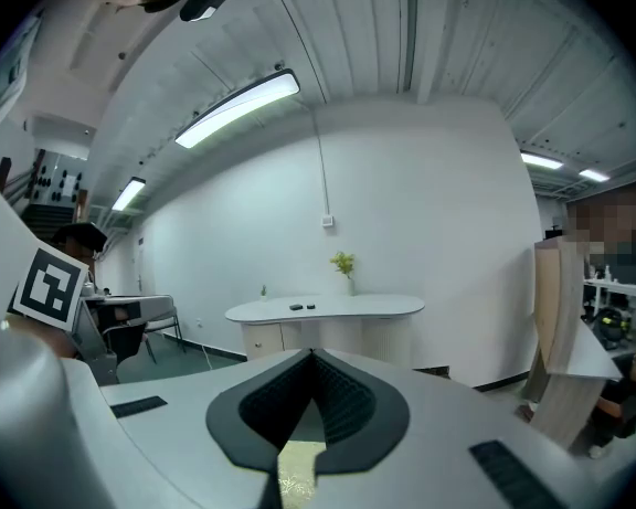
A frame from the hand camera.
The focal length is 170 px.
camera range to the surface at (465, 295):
101.2 cm.
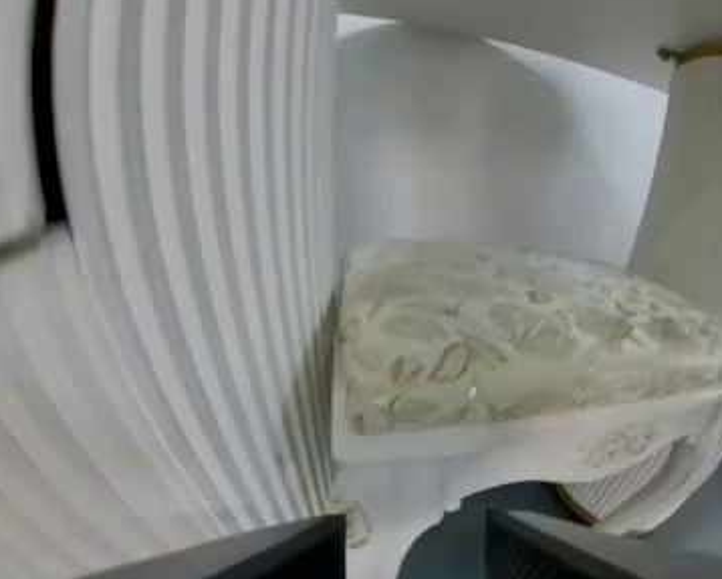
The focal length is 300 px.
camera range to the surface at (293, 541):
6.1 cm.
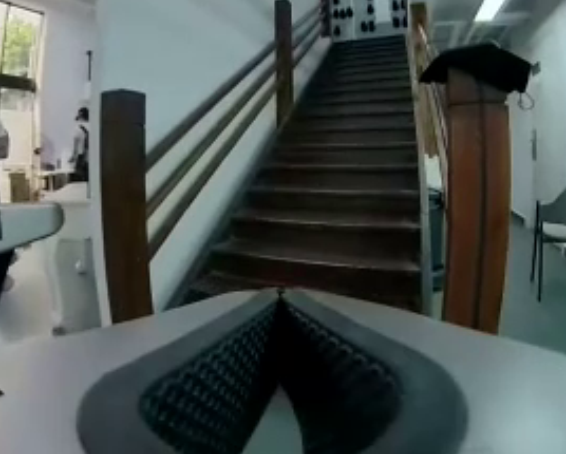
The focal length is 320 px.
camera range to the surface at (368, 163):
230.4 cm.
